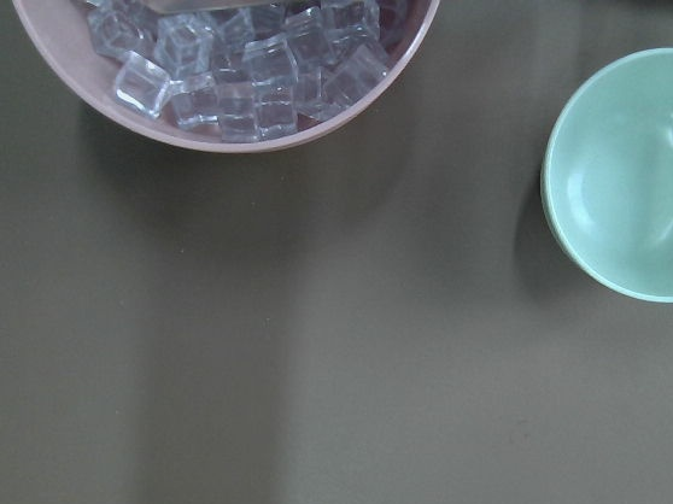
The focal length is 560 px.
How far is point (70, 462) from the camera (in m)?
0.345
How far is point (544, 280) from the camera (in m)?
0.354
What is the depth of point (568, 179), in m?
0.345
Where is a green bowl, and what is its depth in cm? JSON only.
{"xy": [657, 169], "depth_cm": 34.6}
